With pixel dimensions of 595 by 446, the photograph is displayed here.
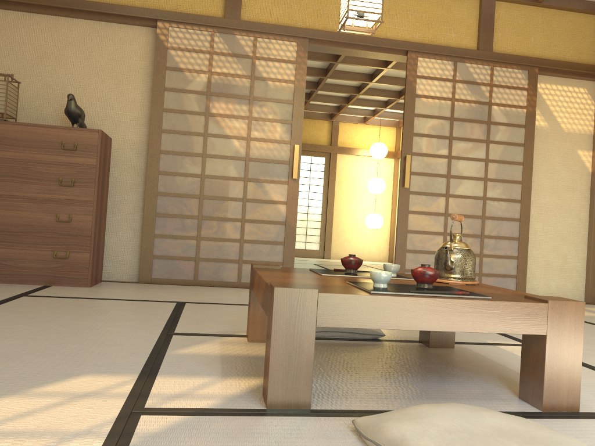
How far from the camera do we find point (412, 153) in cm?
477

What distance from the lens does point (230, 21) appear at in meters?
4.55

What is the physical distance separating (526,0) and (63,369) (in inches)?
203

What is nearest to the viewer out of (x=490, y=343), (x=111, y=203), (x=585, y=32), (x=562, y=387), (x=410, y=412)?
(x=410, y=412)

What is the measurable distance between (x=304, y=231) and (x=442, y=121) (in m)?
6.13

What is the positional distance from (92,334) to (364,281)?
48.6 inches

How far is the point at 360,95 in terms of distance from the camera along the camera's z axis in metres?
9.21

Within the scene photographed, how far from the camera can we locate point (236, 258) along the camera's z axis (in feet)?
14.8

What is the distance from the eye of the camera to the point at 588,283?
5.11 m

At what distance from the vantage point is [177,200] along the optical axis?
4.44 metres

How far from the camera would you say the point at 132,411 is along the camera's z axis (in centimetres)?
140

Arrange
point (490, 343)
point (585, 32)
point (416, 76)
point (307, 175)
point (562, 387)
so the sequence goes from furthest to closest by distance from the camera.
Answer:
point (307, 175) → point (585, 32) → point (416, 76) → point (490, 343) → point (562, 387)

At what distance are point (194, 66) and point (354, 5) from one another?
1854 millimetres

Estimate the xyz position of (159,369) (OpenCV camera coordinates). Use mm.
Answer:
(-487, 515, 1817)

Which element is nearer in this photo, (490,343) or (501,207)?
(490,343)

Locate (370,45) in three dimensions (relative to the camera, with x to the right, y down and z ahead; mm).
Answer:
(664, -1617, 4693)

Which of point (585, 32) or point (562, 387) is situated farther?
point (585, 32)

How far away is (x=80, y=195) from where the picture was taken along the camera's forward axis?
385cm

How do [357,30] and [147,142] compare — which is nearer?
[357,30]

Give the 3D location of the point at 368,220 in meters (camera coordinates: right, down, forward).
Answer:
(1.42, -0.05, 10.28)

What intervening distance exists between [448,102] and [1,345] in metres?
4.14

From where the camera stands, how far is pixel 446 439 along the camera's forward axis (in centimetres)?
113

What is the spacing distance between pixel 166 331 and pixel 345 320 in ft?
4.02
